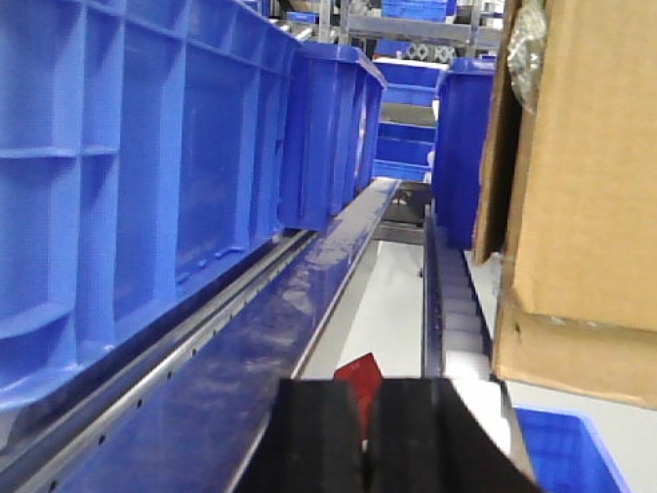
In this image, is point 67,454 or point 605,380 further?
point 605,380

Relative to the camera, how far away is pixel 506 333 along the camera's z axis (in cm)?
29.4

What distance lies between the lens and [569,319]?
0.898 ft

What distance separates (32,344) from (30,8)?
0.110 metres

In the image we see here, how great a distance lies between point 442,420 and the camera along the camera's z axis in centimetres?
9.6

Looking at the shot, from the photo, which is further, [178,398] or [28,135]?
[178,398]

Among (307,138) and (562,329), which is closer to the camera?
(562,329)

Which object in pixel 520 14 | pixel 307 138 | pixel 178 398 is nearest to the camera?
pixel 520 14

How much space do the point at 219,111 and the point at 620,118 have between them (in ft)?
0.773

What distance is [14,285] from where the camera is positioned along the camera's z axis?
0.227 meters

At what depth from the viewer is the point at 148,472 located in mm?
241

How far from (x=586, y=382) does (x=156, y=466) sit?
0.180 metres

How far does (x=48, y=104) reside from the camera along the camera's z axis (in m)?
0.231

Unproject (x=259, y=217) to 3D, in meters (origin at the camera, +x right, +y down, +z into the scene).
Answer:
(-0.055, -0.023, 0.534)

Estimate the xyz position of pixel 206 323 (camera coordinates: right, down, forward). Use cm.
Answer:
(-7.4, 4.7, 40.7)

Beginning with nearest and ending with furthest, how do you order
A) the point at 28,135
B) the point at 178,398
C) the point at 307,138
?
the point at 28,135 → the point at 178,398 → the point at 307,138

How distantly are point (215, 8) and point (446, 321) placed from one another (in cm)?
22.1

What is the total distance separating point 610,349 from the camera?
0.281m

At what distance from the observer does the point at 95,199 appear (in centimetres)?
26.1

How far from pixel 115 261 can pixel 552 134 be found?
0.606 ft

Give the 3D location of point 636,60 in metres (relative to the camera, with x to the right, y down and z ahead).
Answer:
(0.116, -0.070, 0.247)

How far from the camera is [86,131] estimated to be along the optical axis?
0.826ft

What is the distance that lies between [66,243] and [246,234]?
0.786ft
